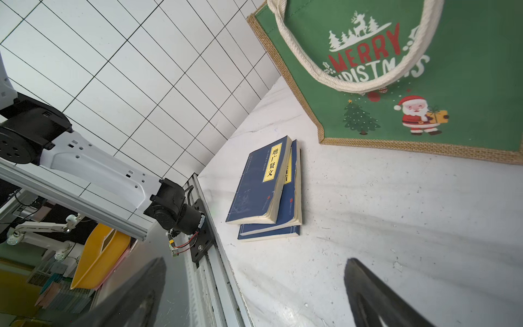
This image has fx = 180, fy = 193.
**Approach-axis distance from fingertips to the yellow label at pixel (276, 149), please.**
31.6 centimeters

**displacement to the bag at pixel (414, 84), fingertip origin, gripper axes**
Right: 17.4 centimeters, up: 7.0 centimeters, forward: 15.3 centimeters

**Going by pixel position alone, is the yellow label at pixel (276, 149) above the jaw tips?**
Yes

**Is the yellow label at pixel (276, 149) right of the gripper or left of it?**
Right

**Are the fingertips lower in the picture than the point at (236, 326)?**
No

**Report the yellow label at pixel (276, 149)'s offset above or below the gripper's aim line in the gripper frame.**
Down: 6.8 centimeters

